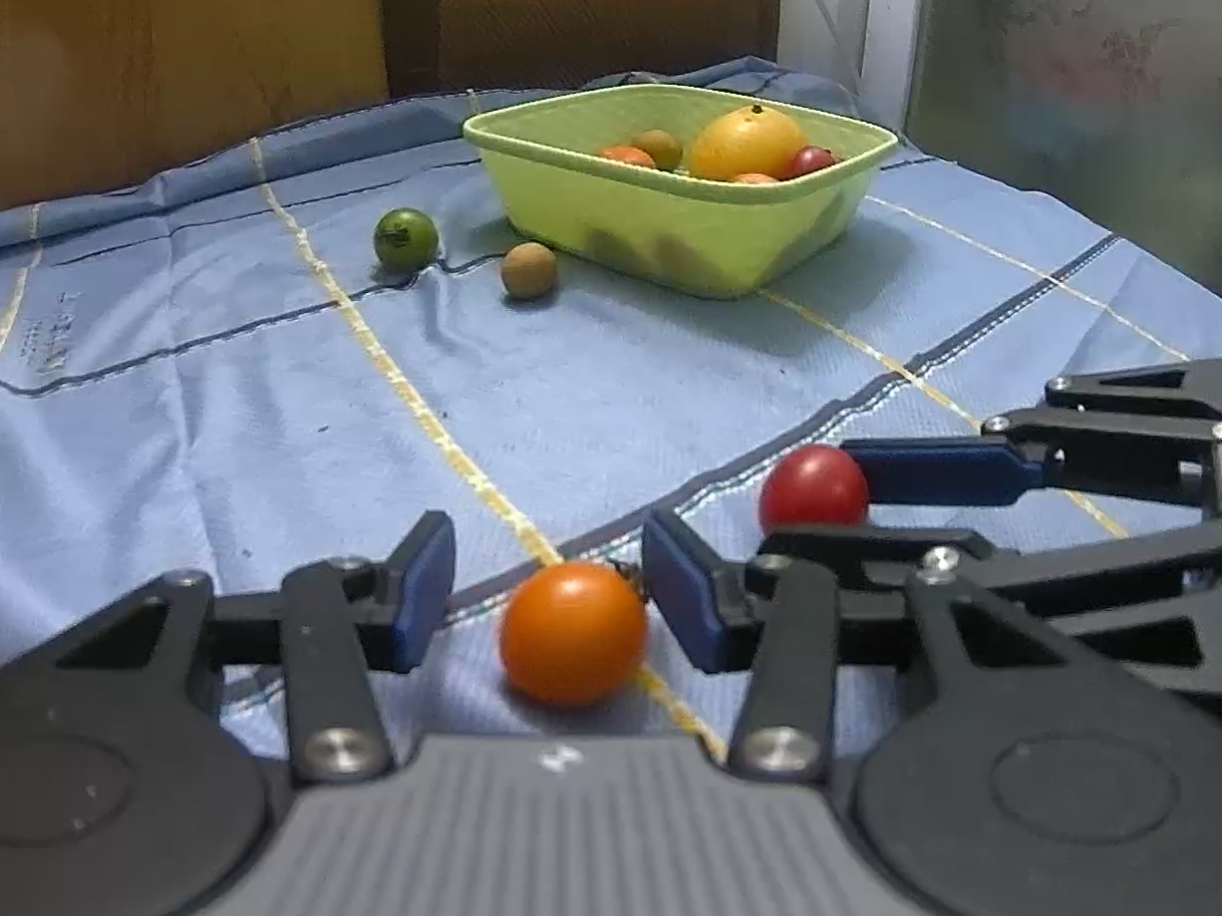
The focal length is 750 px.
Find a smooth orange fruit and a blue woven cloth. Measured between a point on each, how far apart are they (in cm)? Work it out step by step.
Smooth orange fruit: pixel (574, 633), depth ≈ 12.4 cm
Blue woven cloth: pixel (144, 429), depth ≈ 21.3 cm
Offset across the image ≈ 13.9 cm
Depth offset = 21.3 - 12.4 = 8.9 cm
Distance = √(offset across the image² + depth offset²) = √(13.9² + 8.9²) = 16.5 cm
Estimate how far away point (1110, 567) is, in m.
0.09
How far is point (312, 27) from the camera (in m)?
0.43
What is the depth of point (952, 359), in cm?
25.0
